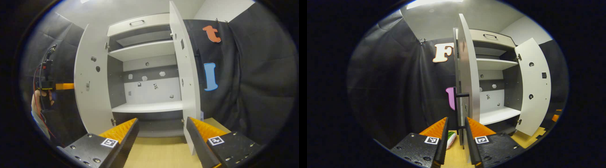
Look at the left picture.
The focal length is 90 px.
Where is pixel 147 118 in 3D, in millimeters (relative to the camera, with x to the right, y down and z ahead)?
(-32, 404, 879)

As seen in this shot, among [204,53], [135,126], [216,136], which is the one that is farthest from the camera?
[204,53]

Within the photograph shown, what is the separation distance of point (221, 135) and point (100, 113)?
1.963ft

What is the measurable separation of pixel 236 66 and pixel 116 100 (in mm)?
1201

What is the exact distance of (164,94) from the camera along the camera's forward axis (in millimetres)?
775

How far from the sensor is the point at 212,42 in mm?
689

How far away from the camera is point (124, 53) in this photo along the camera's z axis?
0.643 metres

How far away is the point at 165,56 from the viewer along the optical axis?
0.758m

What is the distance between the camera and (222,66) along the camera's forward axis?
672 millimetres

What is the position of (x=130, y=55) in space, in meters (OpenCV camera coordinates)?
(-0.163, -0.260, 0.711)

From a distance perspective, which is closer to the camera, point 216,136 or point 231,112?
point 216,136

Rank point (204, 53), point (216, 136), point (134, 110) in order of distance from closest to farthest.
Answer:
point (216, 136) < point (134, 110) < point (204, 53)

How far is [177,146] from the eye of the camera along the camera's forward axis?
1.552 feet

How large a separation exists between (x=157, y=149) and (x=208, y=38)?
121.9 cm

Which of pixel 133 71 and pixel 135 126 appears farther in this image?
pixel 133 71

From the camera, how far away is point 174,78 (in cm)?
75.1

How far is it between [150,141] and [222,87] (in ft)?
2.810

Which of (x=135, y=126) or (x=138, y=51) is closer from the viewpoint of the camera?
(x=135, y=126)

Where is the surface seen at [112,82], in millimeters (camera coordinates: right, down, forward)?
(-291, -14, 673)

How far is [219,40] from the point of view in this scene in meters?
0.649

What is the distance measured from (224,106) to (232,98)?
13.6 centimetres

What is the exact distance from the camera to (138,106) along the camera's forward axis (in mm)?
698

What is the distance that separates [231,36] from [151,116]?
138.1cm
